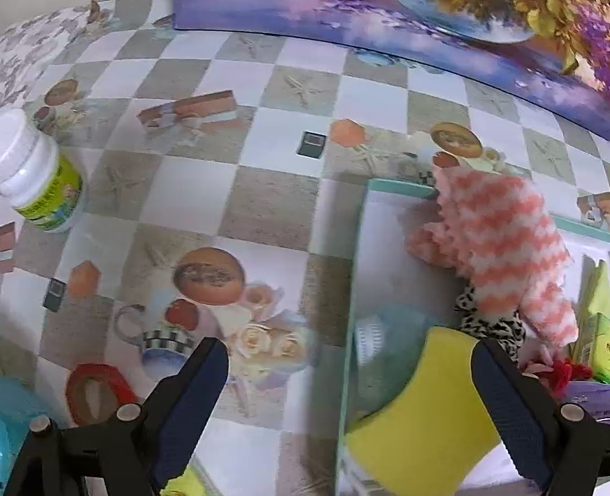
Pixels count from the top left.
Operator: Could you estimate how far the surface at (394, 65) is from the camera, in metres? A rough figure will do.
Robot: 0.31 metres.
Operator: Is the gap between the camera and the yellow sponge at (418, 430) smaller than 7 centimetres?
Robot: No.
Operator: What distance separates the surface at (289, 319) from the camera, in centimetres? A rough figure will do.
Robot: 22 centimetres.
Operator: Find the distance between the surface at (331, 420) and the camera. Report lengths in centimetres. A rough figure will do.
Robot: 20 centimetres.
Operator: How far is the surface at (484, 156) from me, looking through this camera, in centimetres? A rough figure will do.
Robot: 28 centimetres.
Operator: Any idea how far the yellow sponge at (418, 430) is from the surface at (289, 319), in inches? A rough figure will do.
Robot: 4 inches.
